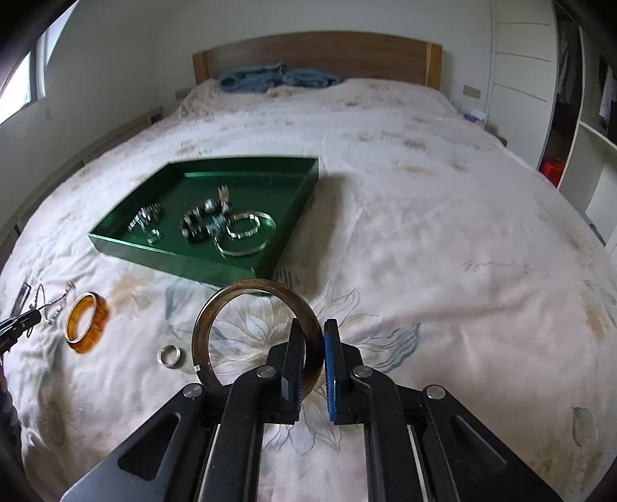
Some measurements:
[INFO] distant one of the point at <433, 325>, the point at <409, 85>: point at <409, 85>
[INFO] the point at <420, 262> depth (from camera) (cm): 21
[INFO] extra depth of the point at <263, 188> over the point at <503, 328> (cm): 17
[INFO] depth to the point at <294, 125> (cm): 57
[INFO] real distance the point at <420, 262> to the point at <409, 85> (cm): 150
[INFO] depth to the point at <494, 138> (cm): 64
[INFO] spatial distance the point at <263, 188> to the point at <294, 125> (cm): 36
